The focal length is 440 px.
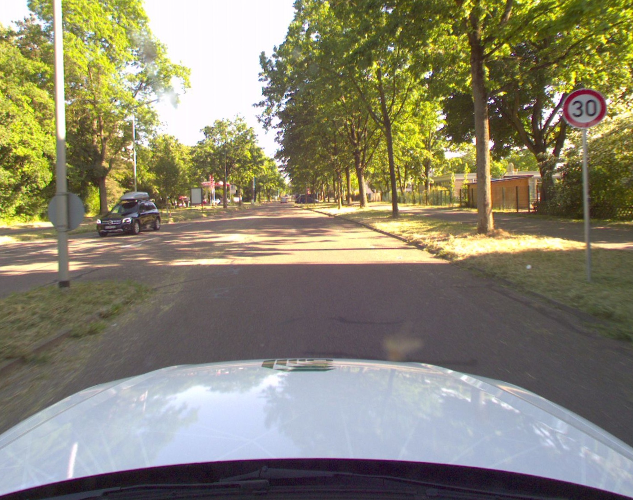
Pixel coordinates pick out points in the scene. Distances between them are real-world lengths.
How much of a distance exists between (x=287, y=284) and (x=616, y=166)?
14.6 metres

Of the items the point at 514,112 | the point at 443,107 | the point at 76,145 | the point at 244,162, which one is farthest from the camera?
the point at 244,162

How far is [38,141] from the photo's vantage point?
29507 mm

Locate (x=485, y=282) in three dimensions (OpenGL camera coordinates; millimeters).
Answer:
(2812, -507, -7654)

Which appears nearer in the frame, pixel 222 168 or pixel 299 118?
pixel 299 118

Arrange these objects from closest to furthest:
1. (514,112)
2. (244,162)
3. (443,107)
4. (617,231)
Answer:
(617,231), (514,112), (443,107), (244,162)

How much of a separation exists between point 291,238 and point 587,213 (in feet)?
44.2

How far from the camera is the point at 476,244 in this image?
11115 millimetres

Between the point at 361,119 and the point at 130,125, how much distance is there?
79.8ft

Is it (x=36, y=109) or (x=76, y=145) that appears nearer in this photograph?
(x=36, y=109)

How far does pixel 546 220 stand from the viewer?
62.3 ft

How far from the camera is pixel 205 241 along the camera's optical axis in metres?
15.3

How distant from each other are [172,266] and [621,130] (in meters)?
15.4

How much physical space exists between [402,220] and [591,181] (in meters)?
8.07

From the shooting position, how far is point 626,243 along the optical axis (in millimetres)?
10988

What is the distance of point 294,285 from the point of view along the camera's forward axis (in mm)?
7466

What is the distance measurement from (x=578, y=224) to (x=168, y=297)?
15.0 m

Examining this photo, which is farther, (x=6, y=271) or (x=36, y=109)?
(x=36, y=109)

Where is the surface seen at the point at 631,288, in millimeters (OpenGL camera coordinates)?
(4188, -473, -6217)

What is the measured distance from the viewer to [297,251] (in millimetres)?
12160

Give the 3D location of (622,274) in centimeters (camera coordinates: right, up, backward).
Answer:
(482, -33, -734)

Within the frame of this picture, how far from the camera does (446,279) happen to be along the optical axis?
7949 millimetres

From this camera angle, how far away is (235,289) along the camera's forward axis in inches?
284
